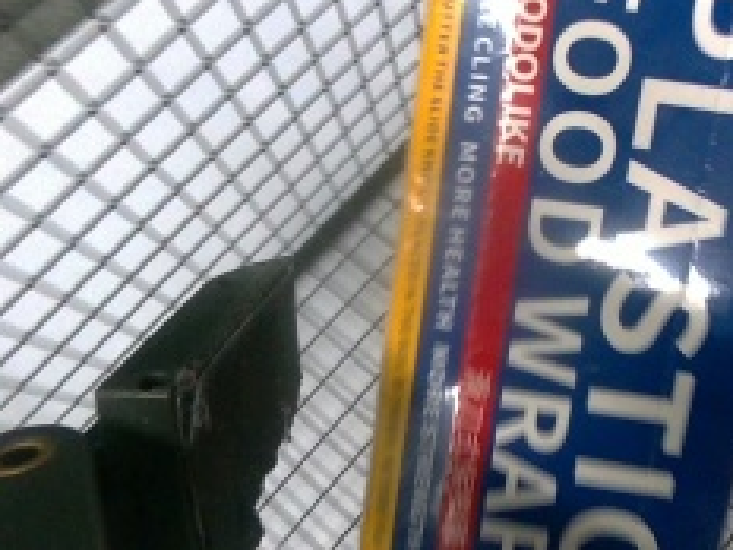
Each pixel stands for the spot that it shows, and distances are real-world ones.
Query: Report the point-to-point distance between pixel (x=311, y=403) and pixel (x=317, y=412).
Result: 0.4 cm
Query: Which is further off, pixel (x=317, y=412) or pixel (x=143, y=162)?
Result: pixel (x=317, y=412)
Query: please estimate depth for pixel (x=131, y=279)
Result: 19.7 cm
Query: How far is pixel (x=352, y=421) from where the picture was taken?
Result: 23.0 cm
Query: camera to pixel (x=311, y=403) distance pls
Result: 23.5 cm
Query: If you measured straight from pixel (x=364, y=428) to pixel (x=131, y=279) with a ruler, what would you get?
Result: 8.6 cm
